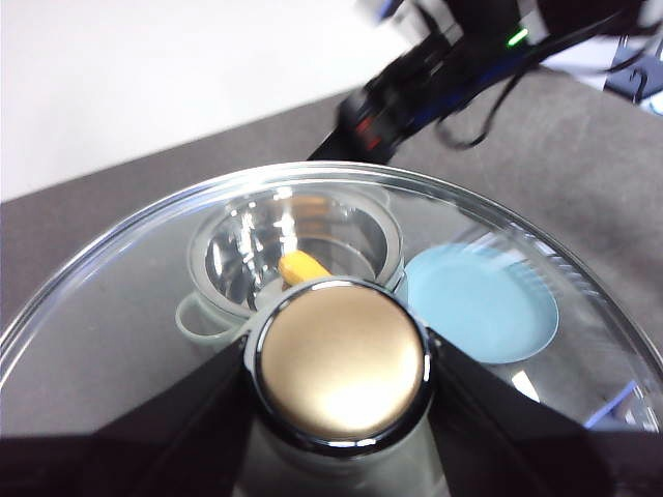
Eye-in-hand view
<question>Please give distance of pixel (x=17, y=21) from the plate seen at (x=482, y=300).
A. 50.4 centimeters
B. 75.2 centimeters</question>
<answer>B</answer>
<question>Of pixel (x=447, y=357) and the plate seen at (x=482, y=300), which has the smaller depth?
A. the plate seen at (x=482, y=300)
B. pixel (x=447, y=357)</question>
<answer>B</answer>
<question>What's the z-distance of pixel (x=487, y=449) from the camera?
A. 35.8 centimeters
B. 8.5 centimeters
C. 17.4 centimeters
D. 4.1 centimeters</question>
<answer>B</answer>
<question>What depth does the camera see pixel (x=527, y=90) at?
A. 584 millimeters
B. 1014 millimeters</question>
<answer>B</answer>
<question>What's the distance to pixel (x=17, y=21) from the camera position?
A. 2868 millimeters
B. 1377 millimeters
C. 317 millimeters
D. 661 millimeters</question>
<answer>D</answer>
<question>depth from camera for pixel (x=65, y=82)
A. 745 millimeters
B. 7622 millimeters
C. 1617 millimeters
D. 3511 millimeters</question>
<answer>A</answer>
